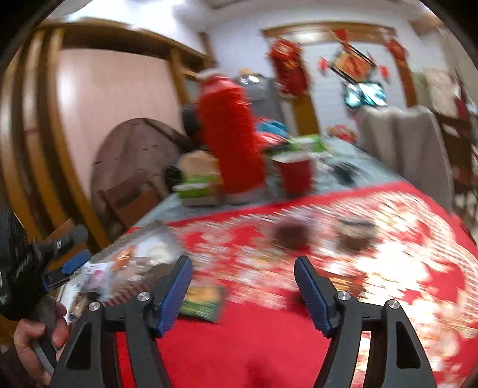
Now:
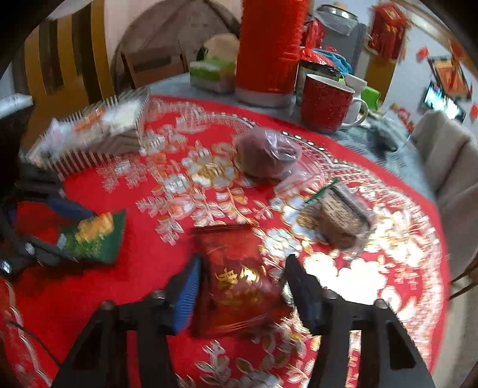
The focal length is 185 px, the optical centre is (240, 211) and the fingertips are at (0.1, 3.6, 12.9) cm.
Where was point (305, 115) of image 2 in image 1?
[289, 190]
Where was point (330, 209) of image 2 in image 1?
[348, 232]
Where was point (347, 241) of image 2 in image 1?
[367, 241]
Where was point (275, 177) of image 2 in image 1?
[305, 238]
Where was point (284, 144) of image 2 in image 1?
[307, 216]
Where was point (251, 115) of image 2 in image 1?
[256, 210]
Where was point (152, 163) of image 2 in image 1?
[215, 272]
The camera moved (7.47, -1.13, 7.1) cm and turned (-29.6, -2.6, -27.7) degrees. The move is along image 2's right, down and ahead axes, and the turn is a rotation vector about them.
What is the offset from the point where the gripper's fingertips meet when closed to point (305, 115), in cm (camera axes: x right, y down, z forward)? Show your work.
Same point in image 1: (289, 190)
Lens distortion: too large to triangulate
Estimated depth ≈ 26.7 cm
Right of the camera ≈ 11.1 cm
Down from the camera ≈ -16.4 cm
Offset = (right, down, depth) - fingertips = (11.1, -16.4, 26.7) - (0.1, 3.6, 12.9) = (11.0, -20.0, 13.8) cm
Between the fingers? no
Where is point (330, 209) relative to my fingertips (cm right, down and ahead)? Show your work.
Same point in image 1: (348, 232)
Lens distortion: too large to triangulate
Estimated depth ≈ 13.7 cm
Right of the camera ≈ 7.4 cm
Down from the camera ≈ -0.2 cm
Offset = (right, down, depth) - fingertips = (7.4, -0.2, 13.7) - (0.1, 3.6, 12.9) = (7.3, -3.8, 0.8) cm
Between the fingers? no
